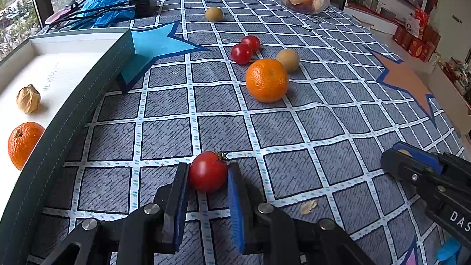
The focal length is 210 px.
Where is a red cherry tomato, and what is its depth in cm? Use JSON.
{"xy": [207, 175], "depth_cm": 10.9}
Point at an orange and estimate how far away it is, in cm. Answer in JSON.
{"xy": [267, 80], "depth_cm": 15.5}
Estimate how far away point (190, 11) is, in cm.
32.7
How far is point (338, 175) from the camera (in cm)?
12.4
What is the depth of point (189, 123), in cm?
15.5
